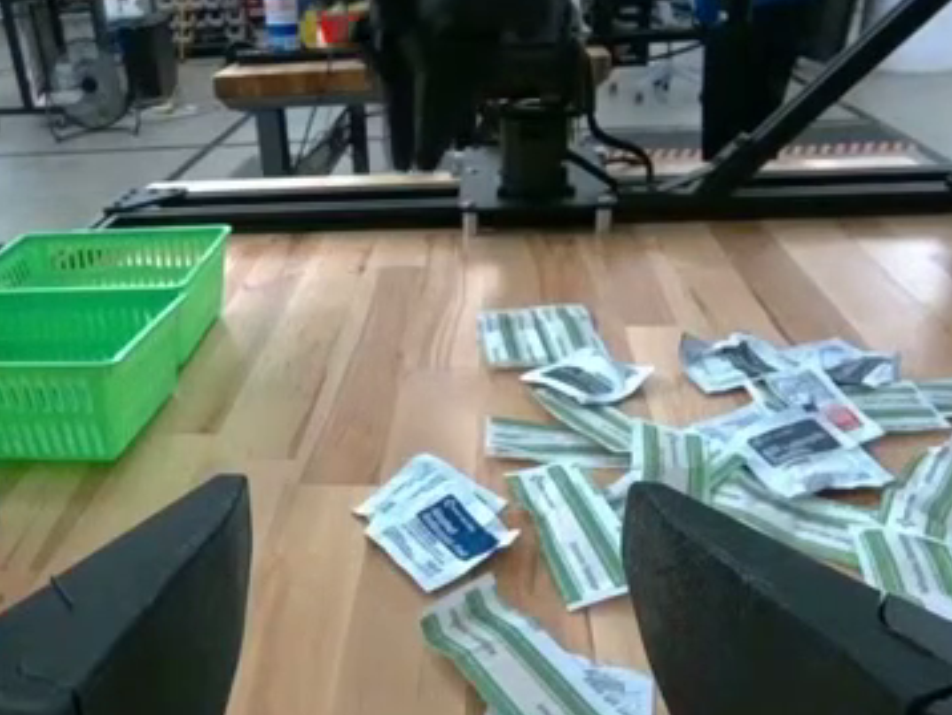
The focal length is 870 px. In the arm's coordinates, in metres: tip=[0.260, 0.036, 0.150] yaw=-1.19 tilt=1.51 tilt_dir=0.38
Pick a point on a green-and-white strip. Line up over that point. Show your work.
Green-and-white strip: pixel (557, 493)
Where the gripper would land: below the picture
Offset right in the picture: about 0.061 m
Offset up in the picture: about 0.243 m
Picture right, in the arm's axes = (cos(yaw), sin(yaw)) = (cos(-1.19), sin(-1.19)) = (0.372, -0.928)
Picture up, in the arm's axes = (-sin(yaw), cos(yaw)) = (0.928, 0.372)
Move = offset right * picture right + offset up * picture up = 0.061 * (0.372, -0.928) + 0.243 * (0.928, 0.372) = (0.248, 0.034) m
New position = tip + move = (0.260, 0.036) + (0.248, 0.034) = (0.508, 0.070) m
Length of the move = sqrt(0.248^2 + 0.034^2) = 0.250 m
Lined up already (within 0.02 m)? 0.250 >= 0.02, so no
